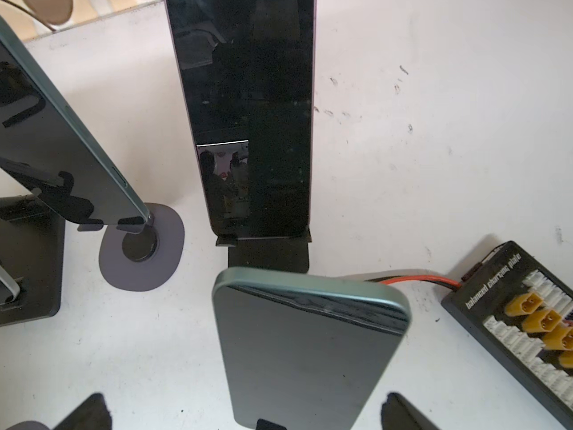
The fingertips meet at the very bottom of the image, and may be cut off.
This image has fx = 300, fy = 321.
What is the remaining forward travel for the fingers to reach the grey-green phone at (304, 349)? Around 2.8cm to go.
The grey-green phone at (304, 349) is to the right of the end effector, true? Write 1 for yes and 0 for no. 1
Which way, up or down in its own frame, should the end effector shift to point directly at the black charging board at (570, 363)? Move the gripper down.
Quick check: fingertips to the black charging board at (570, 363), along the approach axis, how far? About 7.8cm.
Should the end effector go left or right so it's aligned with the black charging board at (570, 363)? Right, I think.
